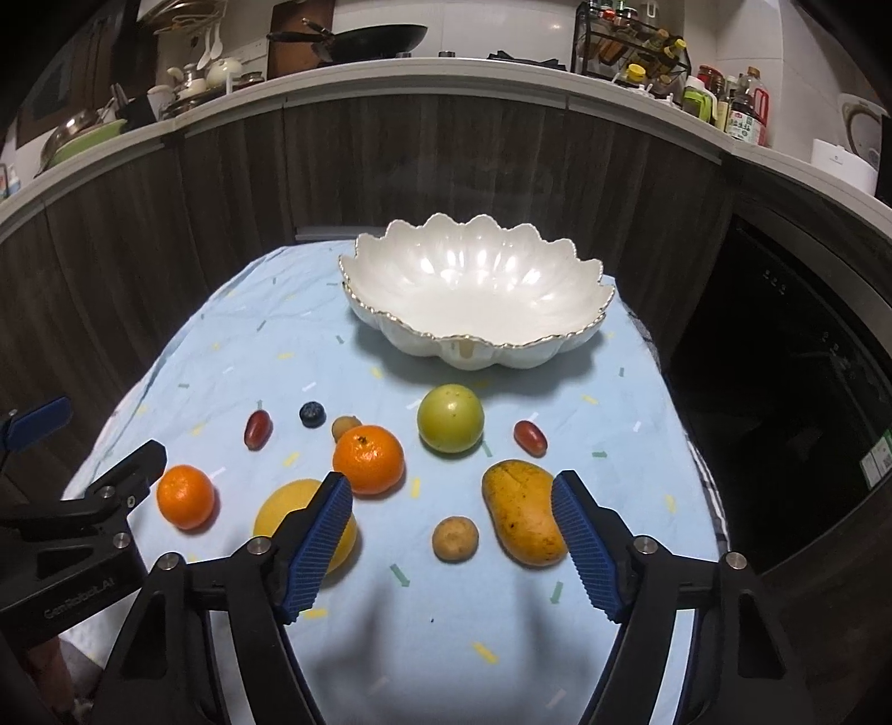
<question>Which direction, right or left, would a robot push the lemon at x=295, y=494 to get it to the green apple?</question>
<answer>Right.</answer>
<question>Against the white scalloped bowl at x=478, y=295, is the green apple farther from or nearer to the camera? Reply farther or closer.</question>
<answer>Closer.</answer>
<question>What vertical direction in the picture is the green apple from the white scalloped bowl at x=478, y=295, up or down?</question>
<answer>Down.</answer>
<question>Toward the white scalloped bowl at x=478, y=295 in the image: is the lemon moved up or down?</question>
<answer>Up.</answer>
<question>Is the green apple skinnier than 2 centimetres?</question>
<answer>No.</answer>
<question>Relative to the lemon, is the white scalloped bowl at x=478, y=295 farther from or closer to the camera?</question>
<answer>Farther.</answer>
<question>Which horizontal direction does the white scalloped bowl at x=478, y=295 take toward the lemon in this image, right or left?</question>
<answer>Left.</answer>
